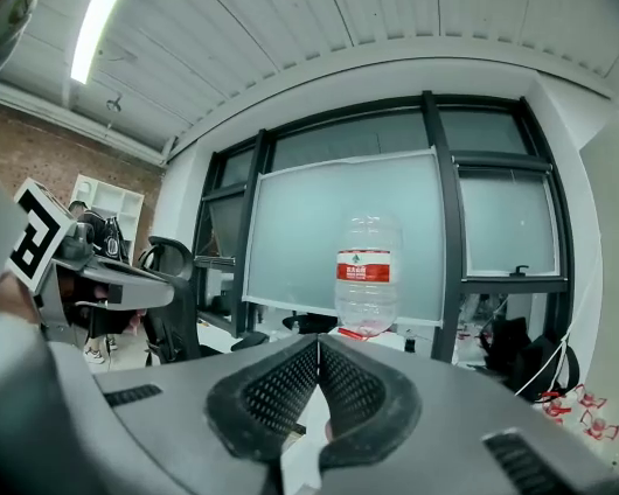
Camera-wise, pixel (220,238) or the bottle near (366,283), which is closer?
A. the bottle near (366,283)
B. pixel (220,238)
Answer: A.
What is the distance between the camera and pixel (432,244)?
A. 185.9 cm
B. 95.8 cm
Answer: B.
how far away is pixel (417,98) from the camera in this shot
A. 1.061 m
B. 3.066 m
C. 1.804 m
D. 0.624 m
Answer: A.
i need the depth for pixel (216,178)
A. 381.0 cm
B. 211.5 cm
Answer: B.
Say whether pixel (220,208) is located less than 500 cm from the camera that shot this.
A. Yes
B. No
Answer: A.
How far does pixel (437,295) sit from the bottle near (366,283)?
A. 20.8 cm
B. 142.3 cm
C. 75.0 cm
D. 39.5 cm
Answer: C.
